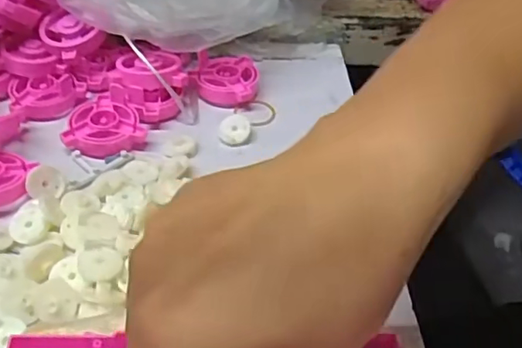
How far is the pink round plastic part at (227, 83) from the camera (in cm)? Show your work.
Edge pixels: (196, 79), (259, 79)
Physical size ≈ 4.9 cm
Size in pixels = 259 − 196 = 63 px
Focal length ≈ 570 px
Distance from the camera = focal length × physical size / size in pixels = 570 × 4.9 / 63 = 44.3 cm
